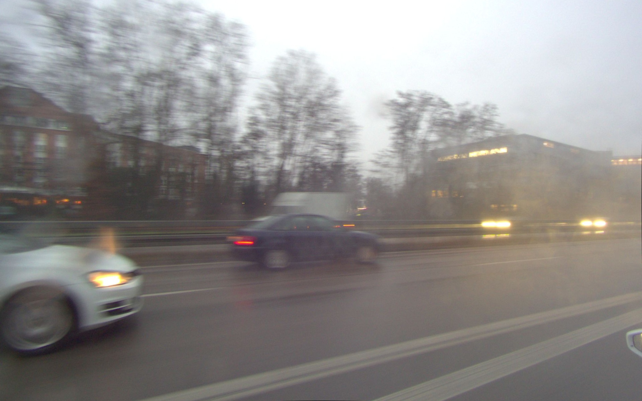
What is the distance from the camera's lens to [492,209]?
4539cm

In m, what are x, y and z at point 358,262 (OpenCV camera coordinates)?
(0.98, 1.61, 9.23)

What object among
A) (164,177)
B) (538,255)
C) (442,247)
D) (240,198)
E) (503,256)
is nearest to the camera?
(503,256)

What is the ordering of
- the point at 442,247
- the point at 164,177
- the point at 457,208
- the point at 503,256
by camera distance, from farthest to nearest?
the point at 457,208, the point at 164,177, the point at 442,247, the point at 503,256

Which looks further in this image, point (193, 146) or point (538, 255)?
point (193, 146)

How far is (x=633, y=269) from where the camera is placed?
837 centimetres

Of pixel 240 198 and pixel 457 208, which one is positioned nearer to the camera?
pixel 240 198

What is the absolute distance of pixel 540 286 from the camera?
20.5 ft

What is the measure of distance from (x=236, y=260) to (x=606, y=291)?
7274mm

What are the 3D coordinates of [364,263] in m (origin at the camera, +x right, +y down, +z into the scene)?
(1.12, 1.58, 9.01)

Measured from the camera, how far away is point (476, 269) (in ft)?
26.7

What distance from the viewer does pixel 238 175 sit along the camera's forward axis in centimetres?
4291

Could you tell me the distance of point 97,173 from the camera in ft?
79.8

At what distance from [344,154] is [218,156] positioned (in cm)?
1612

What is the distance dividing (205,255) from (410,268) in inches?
192

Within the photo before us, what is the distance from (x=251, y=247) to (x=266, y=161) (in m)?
29.2

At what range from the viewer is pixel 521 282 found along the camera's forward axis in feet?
21.8

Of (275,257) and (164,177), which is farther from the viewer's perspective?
(164,177)

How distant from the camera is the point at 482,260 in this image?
964cm

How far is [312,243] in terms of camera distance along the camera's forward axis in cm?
847

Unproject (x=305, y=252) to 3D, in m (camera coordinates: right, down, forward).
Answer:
(-0.47, 1.22, 8.41)

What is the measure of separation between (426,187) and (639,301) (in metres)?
36.1

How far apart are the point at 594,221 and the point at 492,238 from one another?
3834 centimetres
